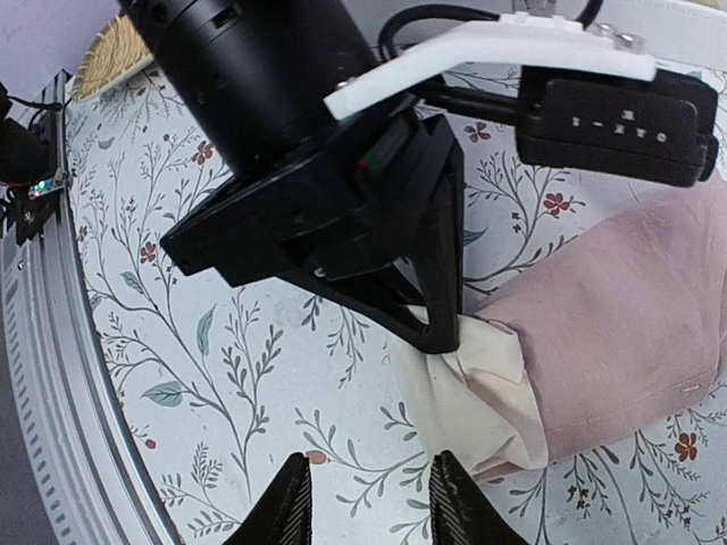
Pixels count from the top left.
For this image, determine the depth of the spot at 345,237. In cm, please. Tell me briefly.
The spot at 345,237 is at a depth of 8 cm.
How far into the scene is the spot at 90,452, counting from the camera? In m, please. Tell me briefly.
The spot at 90,452 is at a depth of 0.19 m.
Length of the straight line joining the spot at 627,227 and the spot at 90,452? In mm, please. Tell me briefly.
Measured in 3D, the distance from the spot at 627,227 to the spot at 90,452 is 341 mm.
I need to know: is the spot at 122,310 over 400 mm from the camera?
No.
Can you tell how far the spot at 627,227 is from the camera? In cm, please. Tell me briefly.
Seen from the camera, the spot at 627,227 lies at a depth of 15 cm.
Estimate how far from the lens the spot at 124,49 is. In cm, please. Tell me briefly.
The distance from the camera to the spot at 124,49 is 33 cm.
